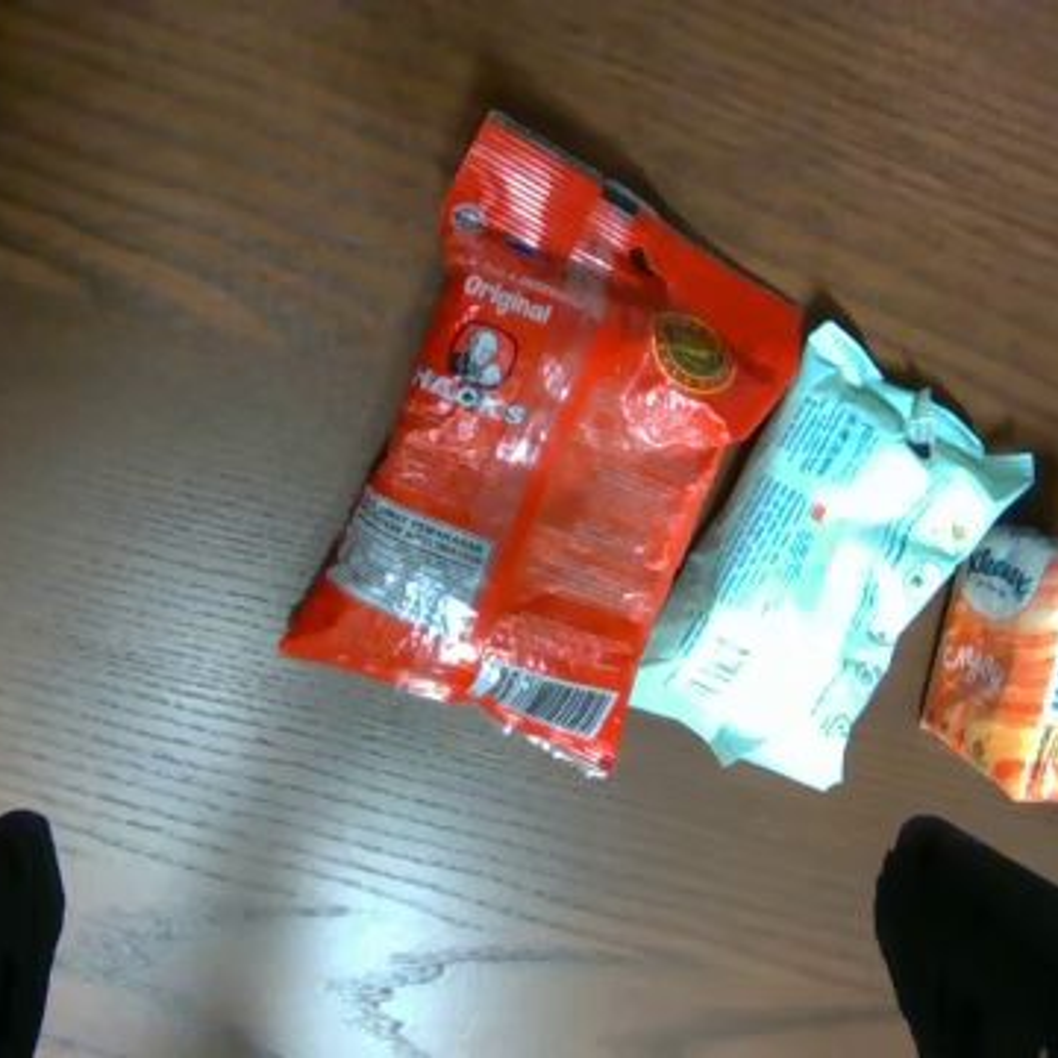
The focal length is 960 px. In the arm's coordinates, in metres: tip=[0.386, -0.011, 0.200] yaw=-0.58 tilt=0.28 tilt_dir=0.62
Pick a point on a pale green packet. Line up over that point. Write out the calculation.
Pale green packet: at (871, 501)
Where the gripper would land: (393, 528)
Error right in the image ~ 0.142 m
Error up in the image ~ 0.006 m
Image right, in the arm's axes = (cos(yaw), sin(yaw)) = (cos(-0.58), sin(-0.58)) = (0.836, -0.548)
Image up, in the arm's axes = (-sin(yaw), cos(yaw)) = (0.548, 0.836)
Move = error right * image right + error up * image up = 0.142 * (0.836, -0.548) + 0.006 * (0.548, 0.836) = (0.122, -0.073) m
Goal = tip + move = (0.386, -0.011) + (0.122, -0.073) = (0.508, -0.084) m
Distance to move = sqrt(0.122**2 + (-0.073)**2) = 0.142 m
Lined up to begin with (within 0.02 m)? 0.142 >= 0.02, so no
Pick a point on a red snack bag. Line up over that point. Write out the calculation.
Red snack bag: at (609, 357)
Where the gripper would land: (393, 528)
Error right in the image ~ 0.059 m
Error up in the image ~ 0.047 m
Image right, in the arm's axes = (cos(yaw), sin(yaw)) = (cos(-0.58), sin(-0.58)) = (0.836, -0.548)
Image up, in the arm's axes = (-sin(yaw), cos(yaw)) = (0.548, 0.836)
Move = error right * image right + error up * image up = 0.059 * (0.836, -0.548) + 0.047 * (0.548, 0.836) = (0.075, 0.007) m
Goal = tip + move = (0.386, -0.011) + (0.075, 0.007) = (0.461, -0.004) m
Distance to move = sqrt(0.075**2 + 0.007**2) = 0.075 m
Lined up to begin with (within 0.02 m)? 0.075 >= 0.02, so no
